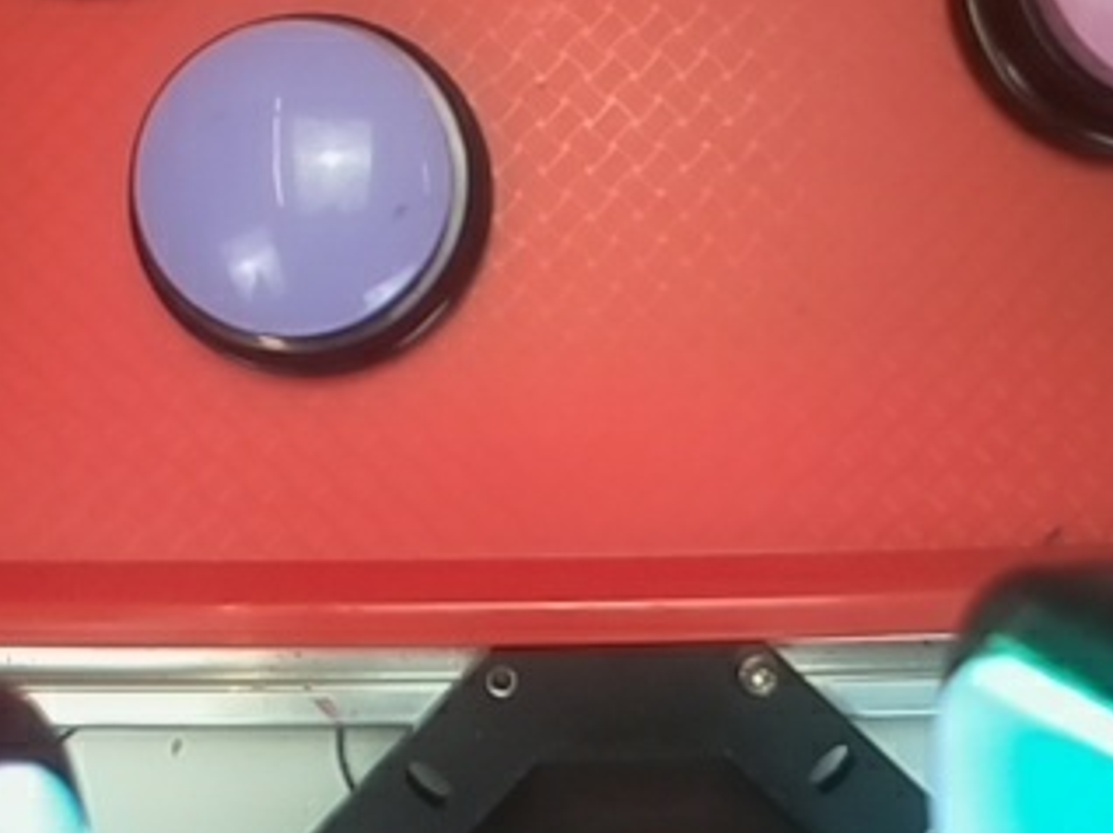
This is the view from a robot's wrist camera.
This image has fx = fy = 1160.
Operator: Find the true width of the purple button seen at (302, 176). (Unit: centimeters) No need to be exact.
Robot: roughly 8 cm
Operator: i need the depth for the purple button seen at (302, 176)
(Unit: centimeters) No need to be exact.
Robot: roughly 25 cm
